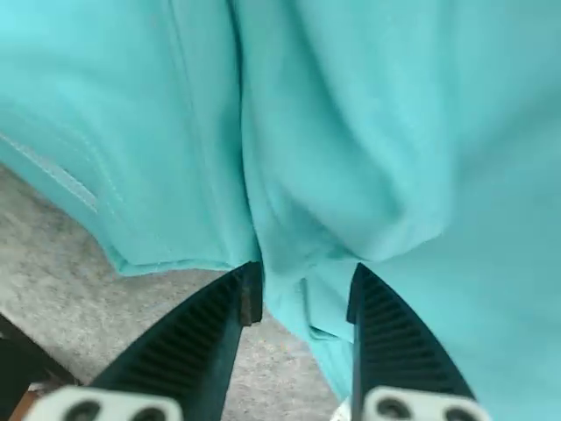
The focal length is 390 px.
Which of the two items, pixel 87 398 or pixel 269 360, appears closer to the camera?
pixel 87 398

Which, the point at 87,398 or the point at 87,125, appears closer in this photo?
the point at 87,398

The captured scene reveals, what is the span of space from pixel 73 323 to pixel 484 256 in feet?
0.628

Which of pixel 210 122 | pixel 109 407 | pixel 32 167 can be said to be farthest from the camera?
pixel 32 167

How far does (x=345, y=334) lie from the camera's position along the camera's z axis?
0.168 m

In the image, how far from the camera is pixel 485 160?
0.122m

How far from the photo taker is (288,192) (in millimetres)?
121

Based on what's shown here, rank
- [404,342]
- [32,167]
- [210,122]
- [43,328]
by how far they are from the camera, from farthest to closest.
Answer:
[43,328] → [32,167] → [210,122] → [404,342]

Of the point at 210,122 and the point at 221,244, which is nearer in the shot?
the point at 210,122

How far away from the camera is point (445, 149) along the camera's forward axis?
11.6 cm

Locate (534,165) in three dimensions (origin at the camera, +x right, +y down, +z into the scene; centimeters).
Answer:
(7.6, -1.4, 12.3)

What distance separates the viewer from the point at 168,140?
122 mm

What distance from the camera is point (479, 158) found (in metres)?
0.121

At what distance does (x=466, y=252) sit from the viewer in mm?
138

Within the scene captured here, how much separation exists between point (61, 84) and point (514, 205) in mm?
144

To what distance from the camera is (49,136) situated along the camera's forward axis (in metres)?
0.124

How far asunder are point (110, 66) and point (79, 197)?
6.0 cm

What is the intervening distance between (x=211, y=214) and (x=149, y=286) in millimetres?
65

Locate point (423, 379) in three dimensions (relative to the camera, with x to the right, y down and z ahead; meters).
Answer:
(0.028, 0.035, 0.082)

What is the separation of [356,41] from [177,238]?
8.8cm

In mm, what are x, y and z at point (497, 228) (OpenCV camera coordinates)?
(69, 6, 132)

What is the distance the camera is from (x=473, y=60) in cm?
10.5

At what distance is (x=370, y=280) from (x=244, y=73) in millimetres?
70
